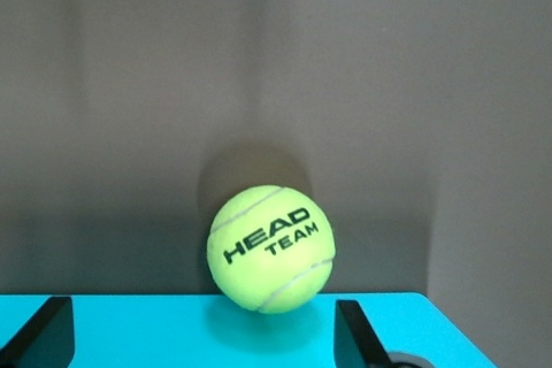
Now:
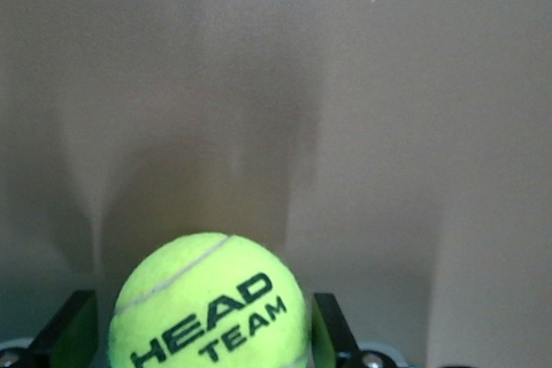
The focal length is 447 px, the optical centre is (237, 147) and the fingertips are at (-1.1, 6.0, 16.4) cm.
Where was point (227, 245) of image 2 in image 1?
[281, 192]
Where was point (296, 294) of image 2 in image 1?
[325, 222]
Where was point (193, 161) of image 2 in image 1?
[257, 141]
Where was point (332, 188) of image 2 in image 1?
[354, 159]
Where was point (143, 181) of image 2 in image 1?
[224, 155]
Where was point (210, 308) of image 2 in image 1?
[271, 225]
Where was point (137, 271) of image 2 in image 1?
[225, 206]
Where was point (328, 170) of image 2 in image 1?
[351, 147]
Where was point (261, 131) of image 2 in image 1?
[304, 120]
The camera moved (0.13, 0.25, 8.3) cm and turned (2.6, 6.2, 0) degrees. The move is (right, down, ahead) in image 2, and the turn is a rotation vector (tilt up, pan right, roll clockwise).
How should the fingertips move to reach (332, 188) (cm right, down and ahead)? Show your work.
Match in image 1: (354, 159)
Lens distortion: small
Corrected for the turn = (354, 159) rotated by (-2.6, -6.2, 0) degrees = (304, 179)
Parallax in x = 304 - 332 = -28 px
Pixels from centre = 304 - 237 = 67 px
Depth = (focal length × move right - pixels from centre × move ahead) / parallax = (447 × 0.13 - 67 × 8.3) / (-28) = (58.11 - 556.1) / (-28) = -497.99 / (-28) = 17.8 cm
Right of the camera = (x - centre x) × depth / focal length = (332 - 237) × 17.8 / 447 = 3.8 cm
Down from the camera = (y - centre y) × depth / focal length = (188 - 147) × 17.8 / 447 = 1.6 cm
Offset = (right, down, depth) - fingertips = (3.8, 1.6, 17.8) - (-1.1, 6.0, 16.4) = (4.9, -4.4, 1.4) cm
Would the fingertips close on that exact spot? no
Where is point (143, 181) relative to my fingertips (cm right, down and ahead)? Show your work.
Match in image 1: (224, 155)
Lens distortion: small
Corrected for the turn = (224, 155) rotated by (-2.6, -6.2, 0) degrees = (175, 176)
Parallax in x = 175 - 143 = 32 px
Pixels from centre = 175 - 237 = -62 px
Depth = (focal length × move right - pixels from centre × move ahead) / parallax = (447 × 0.13 - (-62) × 8.3) / 32 = (58.11 - (-514.6)) / 32 = 572.71 / 32 = 17.9 cm
Right of the camera = (x - centre x) × depth / focal length = (143 - 237) × 17.9 / 447 = -3.8 cm
Down from the camera = (y - centre y) × depth / focal length = (181 - 147) × 17.9 / 447 = 1.4 cm
Offset = (right, down, depth) - fingertips = (-3.8, 1.4, 17.9) - (-1.1, 6.0, 16.4) = (-2.7, -4.6, 1.5) cm
Would the fingertips close on that exact spot? no
